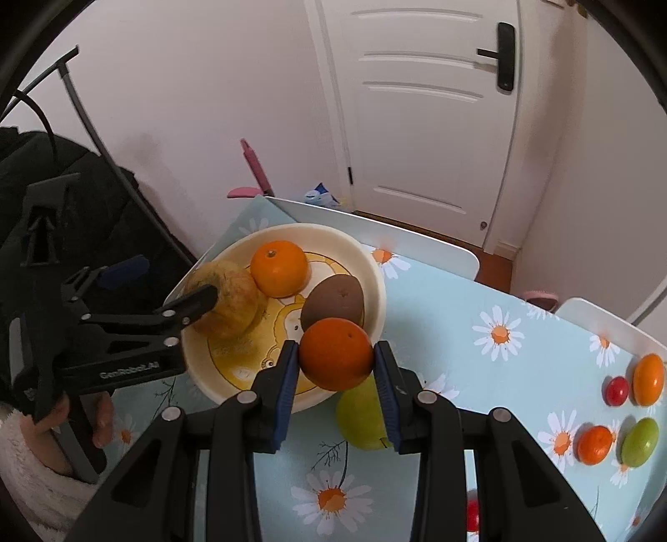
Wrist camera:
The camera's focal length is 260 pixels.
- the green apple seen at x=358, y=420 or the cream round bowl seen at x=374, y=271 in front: The green apple
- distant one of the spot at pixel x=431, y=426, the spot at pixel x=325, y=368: The spot at pixel x=325, y=368
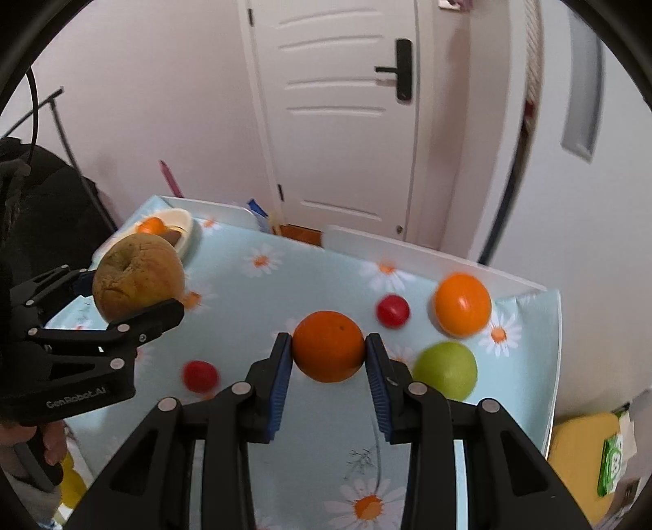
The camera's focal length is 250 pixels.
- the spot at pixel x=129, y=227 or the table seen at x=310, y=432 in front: The table seen at x=310, y=432
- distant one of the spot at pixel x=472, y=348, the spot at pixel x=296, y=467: The spot at pixel x=472, y=348
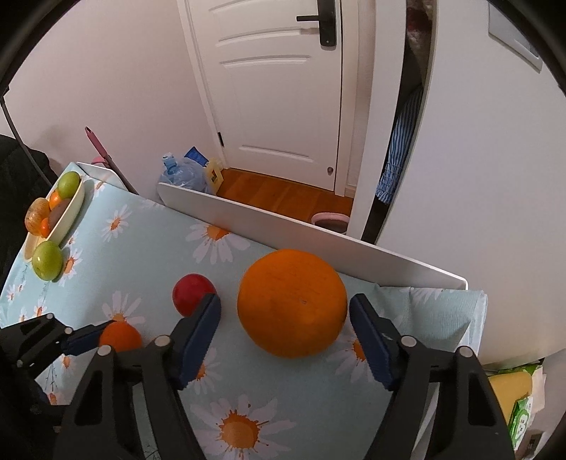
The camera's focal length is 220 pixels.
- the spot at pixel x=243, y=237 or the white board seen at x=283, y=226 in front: The white board seen at x=283, y=226
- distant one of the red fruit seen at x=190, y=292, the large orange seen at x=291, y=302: The red fruit
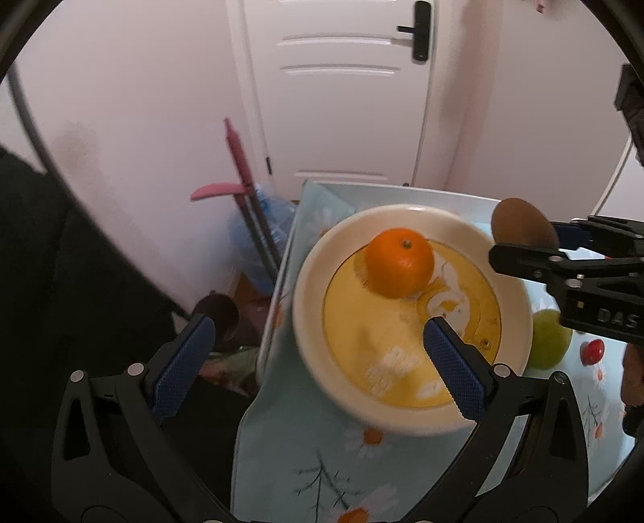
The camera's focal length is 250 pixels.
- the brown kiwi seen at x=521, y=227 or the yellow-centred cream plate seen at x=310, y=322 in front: The brown kiwi
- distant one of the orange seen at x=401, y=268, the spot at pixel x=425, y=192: The spot at pixel x=425, y=192
